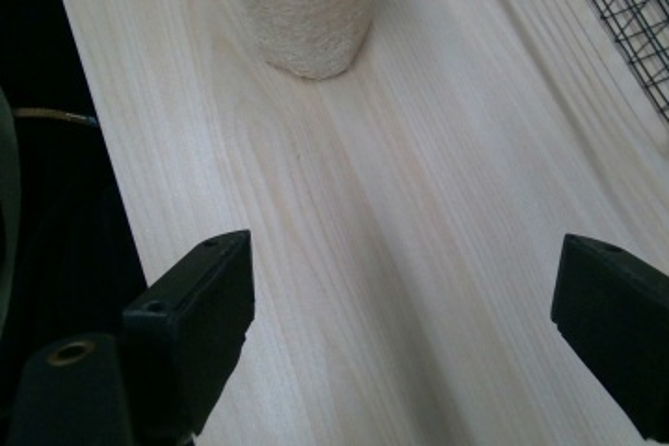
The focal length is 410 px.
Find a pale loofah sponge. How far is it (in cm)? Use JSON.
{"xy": [311, 32], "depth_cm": 16.5}
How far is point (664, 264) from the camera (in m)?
0.168
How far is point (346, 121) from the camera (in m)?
0.191
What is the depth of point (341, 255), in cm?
17.9
